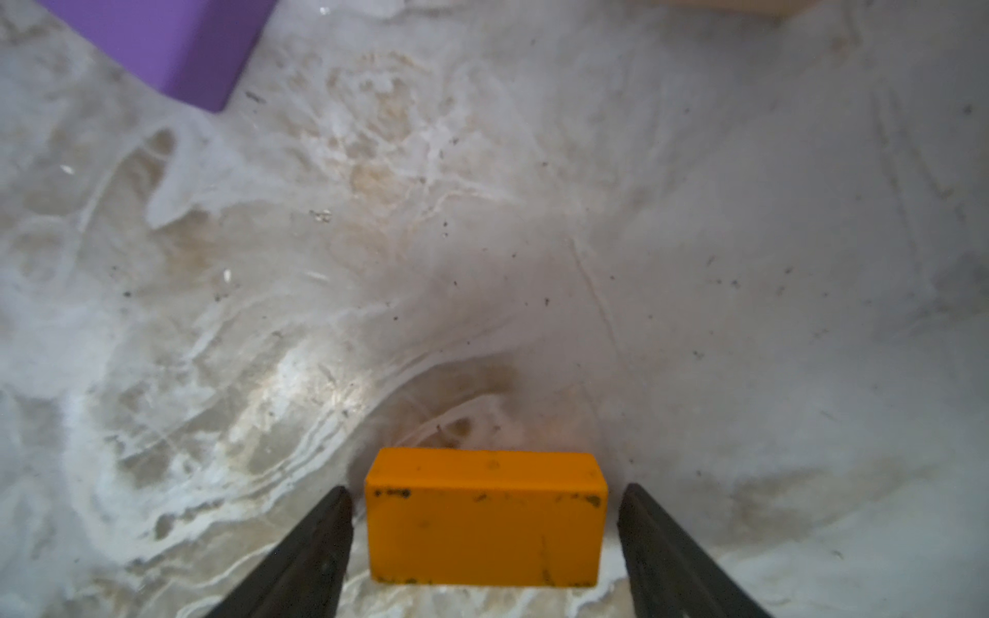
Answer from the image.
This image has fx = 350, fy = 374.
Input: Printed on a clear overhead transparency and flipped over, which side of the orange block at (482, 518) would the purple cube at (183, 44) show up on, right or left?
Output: Right.
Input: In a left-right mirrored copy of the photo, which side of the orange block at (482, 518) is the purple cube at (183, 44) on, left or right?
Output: Right.
